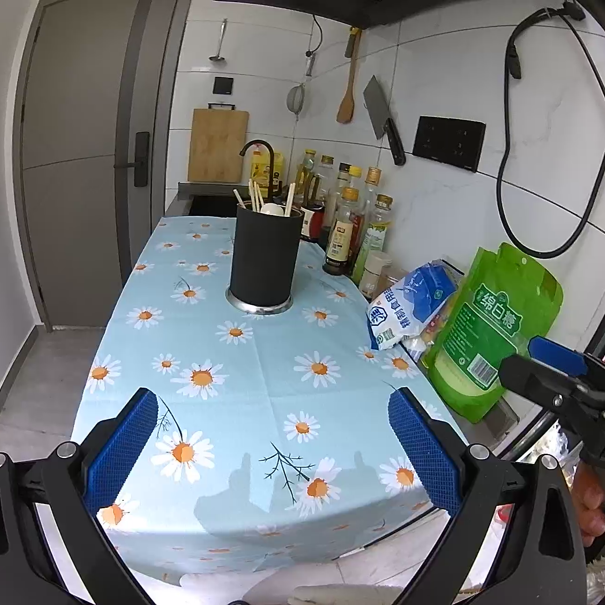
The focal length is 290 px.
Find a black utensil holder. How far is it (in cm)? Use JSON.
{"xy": [267, 240], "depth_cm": 41.2}
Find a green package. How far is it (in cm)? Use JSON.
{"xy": [510, 299], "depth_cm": 27.1}
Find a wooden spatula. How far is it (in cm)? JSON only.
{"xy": [345, 114], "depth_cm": 70.2}
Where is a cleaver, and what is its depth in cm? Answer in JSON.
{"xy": [376, 104], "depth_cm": 54.0}
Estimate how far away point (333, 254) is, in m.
0.623
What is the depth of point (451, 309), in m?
0.371
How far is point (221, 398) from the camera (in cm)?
31.5
